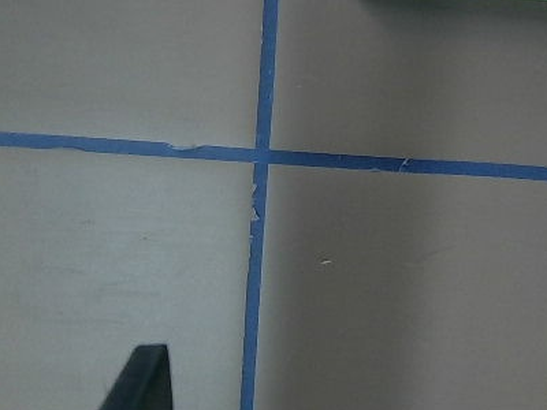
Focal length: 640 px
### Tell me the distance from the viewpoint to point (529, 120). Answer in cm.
43.0 centimeters

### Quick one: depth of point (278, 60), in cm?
42.8 centimeters

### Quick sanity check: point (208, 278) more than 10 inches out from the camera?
yes

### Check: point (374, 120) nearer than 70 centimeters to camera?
yes

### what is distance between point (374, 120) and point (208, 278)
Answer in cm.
16.0 centimeters

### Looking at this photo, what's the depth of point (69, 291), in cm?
45.9 centimeters

